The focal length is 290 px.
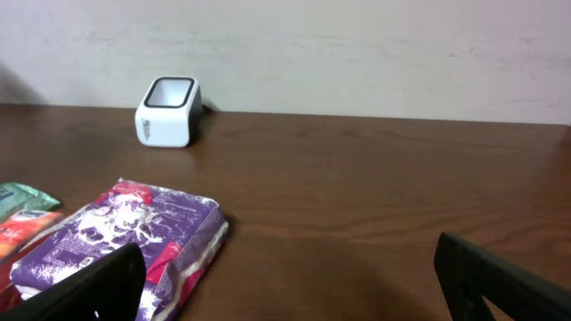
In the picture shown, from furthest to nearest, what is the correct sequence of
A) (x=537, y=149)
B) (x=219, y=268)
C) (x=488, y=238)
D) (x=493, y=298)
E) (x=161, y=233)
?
(x=537, y=149) → (x=488, y=238) → (x=219, y=268) → (x=161, y=233) → (x=493, y=298)

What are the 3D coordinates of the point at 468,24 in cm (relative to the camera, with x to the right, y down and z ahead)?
(32.8, -23.8, 50.6)

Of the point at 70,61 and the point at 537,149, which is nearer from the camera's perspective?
the point at 537,149

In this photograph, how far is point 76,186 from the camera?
397mm

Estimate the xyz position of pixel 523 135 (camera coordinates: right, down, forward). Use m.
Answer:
(0.457, -0.046, 0.544)

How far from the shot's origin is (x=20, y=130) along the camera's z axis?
538 mm

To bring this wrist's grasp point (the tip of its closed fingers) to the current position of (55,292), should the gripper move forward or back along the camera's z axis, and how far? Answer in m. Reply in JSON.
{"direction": "back", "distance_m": 0.030}

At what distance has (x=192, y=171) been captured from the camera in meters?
0.432

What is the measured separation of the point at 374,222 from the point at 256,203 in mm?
146

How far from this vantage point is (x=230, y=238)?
321mm

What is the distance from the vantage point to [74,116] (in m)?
0.595

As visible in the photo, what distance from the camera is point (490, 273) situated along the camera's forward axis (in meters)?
0.070

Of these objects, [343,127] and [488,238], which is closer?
[488,238]

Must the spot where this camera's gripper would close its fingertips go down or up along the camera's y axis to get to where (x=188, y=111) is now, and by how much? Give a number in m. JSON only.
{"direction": "up", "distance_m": 0.112}

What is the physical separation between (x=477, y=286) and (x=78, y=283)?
0.101m

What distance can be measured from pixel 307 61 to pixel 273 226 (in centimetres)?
35.2

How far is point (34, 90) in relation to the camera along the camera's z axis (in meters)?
0.625

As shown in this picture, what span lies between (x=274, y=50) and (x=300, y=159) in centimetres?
22.9

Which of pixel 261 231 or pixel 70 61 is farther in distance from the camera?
pixel 70 61

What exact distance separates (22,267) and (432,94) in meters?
0.650

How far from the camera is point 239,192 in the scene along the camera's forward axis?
39.1 cm

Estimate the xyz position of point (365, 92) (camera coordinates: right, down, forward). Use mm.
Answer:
(166, -135, 583)

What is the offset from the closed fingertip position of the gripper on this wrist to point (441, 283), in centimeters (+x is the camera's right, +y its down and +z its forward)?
(5.2, 0.5, -0.2)

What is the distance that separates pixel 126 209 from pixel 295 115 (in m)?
0.409

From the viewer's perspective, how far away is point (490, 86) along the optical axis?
1.843 ft

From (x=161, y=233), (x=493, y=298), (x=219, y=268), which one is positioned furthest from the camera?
(x=219, y=268)

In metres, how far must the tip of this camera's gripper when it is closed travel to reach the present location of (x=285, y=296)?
0.190
